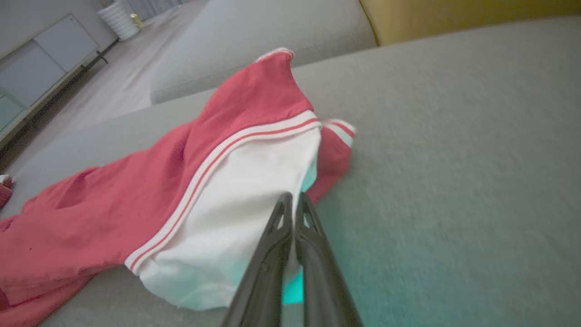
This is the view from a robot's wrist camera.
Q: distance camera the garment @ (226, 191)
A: approx. 5.0 in
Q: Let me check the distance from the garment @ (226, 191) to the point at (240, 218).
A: approx. 0.7 in
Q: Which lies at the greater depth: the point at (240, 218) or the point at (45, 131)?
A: the point at (45, 131)
